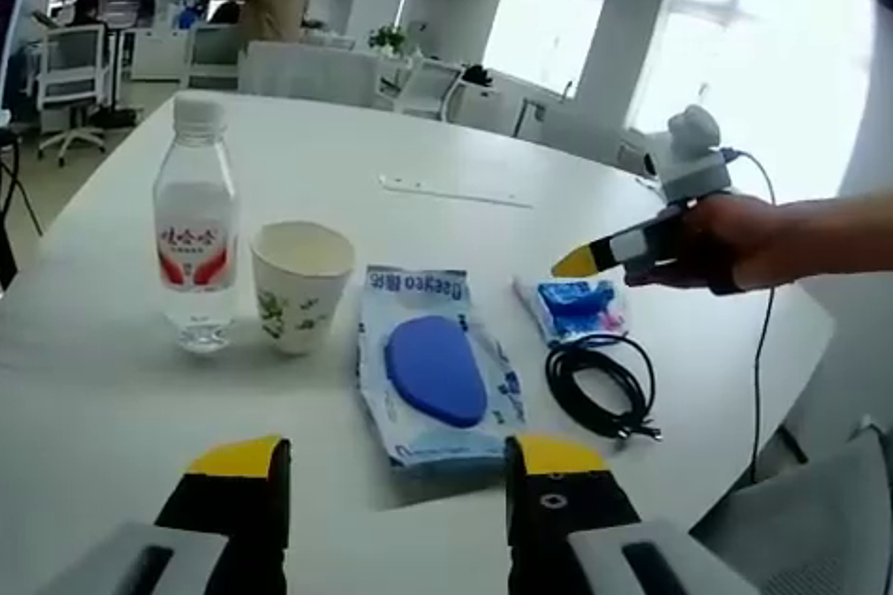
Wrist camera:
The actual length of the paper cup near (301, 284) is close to 97 mm.
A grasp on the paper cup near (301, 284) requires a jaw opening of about 61 mm.
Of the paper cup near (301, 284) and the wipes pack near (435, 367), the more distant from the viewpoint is the wipes pack.
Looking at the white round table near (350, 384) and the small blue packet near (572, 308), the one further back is the small blue packet.
